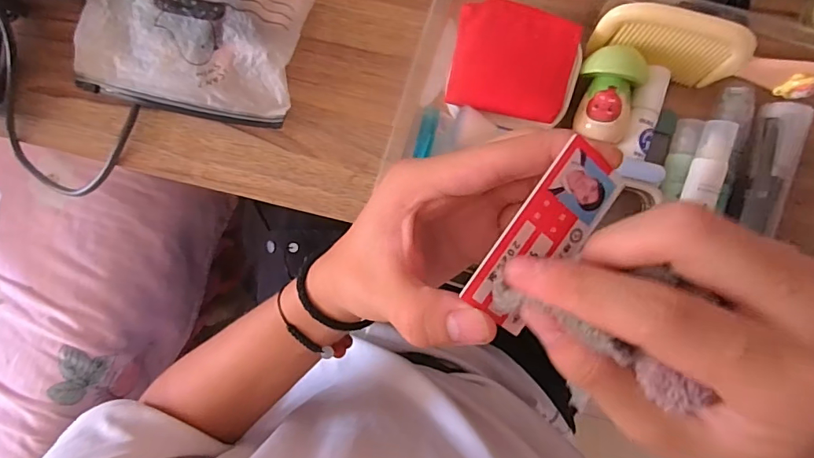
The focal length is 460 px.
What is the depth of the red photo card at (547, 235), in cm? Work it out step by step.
Opposite edges: (600, 152), (484, 313)
Actual span: about 7.1 cm
Apparent span = sqrt((600 - 484)^2 + (313 - 152)^2) = 198 px
Depth = focal length * actual span / apparent span = 460 * 7.1 / 198 = 16.5 cm
